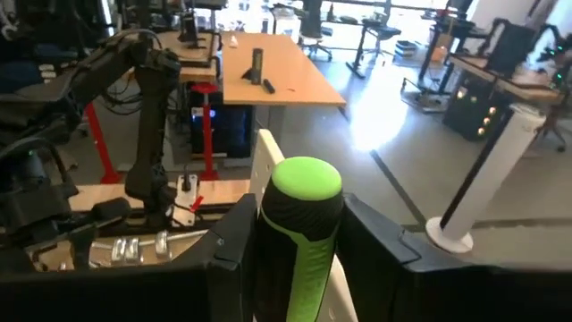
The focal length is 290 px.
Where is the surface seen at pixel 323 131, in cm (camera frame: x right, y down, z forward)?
(39.7, -27.3, 292.2)

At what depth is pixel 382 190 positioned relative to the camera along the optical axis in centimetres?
226.5

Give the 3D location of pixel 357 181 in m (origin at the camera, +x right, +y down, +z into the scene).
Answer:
(0.579, 0.174, 2.321)

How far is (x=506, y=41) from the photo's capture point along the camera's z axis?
8.326 feet

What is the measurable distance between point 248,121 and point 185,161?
573mm

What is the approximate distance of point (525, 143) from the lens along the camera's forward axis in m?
1.410

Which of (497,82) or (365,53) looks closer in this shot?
(497,82)

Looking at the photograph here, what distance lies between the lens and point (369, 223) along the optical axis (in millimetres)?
81

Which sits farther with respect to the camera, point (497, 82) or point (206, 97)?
point (497, 82)

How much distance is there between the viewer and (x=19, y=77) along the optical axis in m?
1.602

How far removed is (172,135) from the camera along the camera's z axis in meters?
2.491

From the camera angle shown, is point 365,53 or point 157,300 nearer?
point 157,300

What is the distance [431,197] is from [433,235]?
18.95 inches

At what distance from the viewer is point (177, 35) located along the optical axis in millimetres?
2295

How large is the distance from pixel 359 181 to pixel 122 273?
93.57 inches

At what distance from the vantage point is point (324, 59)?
4308mm

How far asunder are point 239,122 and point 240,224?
2.137m

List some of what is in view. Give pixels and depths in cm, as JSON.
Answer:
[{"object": "green-handled screwdriver", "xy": [302, 233], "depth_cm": 8.4}]
